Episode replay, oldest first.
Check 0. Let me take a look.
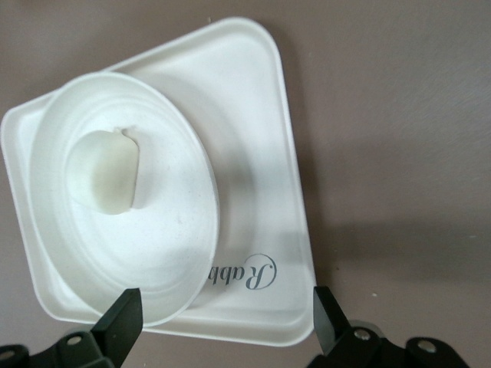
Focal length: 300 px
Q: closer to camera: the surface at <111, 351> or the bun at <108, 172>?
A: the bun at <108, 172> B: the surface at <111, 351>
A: B
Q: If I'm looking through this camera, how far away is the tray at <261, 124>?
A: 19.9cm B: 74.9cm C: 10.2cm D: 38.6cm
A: A
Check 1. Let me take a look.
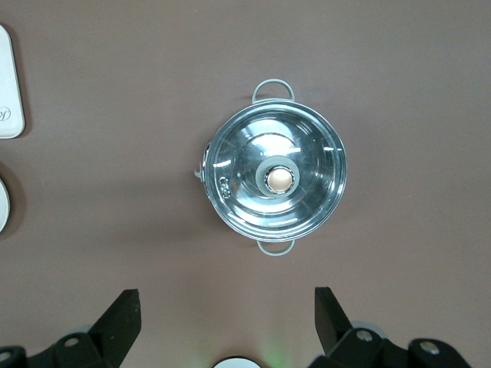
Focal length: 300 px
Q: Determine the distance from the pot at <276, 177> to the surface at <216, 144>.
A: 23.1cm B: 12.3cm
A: B
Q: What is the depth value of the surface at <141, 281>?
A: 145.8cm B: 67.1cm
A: B
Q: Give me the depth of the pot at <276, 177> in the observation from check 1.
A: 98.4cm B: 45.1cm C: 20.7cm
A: B
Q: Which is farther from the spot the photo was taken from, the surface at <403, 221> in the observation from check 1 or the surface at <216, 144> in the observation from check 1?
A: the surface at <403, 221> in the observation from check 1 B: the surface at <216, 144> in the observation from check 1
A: A
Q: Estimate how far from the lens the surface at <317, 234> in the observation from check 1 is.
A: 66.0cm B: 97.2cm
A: A
